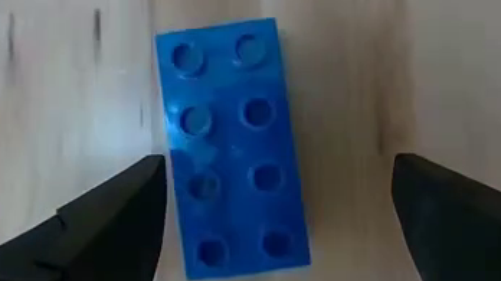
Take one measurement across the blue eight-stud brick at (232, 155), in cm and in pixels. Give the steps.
Actual span ~ 6.2 cm
Edges: (214, 26), (249, 274)
Span in pixels = sqrt((249 - 214)**2 + (274 - 26)**2) = 250 px
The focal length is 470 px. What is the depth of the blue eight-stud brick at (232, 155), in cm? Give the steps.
Distance = focal length * actual span / span in pixels = 470 * 6.2 / 250 = 11.7 cm
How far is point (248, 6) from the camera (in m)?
0.141
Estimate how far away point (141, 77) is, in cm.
14.0
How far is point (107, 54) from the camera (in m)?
0.141
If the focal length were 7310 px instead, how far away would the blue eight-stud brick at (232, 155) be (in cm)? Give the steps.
Distance = focal length * actual span / span in pixels = 7310 * 6.2 / 250 = 181.3 cm
